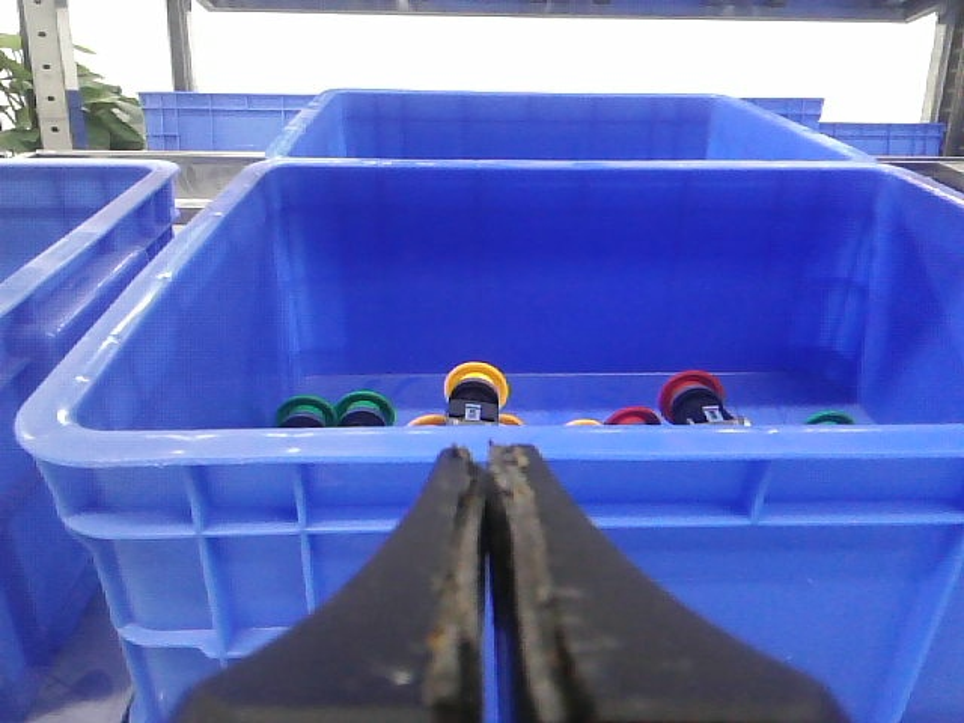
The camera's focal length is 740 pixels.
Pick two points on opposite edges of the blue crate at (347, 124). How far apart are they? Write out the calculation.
True size ≈ 43.6 cm
Edges: (291, 123), (809, 130)
Size in pixels = √((809 - 291)² + (130 - 123)²) = 518 px
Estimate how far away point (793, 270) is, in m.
0.52
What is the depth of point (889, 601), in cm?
24.5
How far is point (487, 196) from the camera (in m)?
0.49
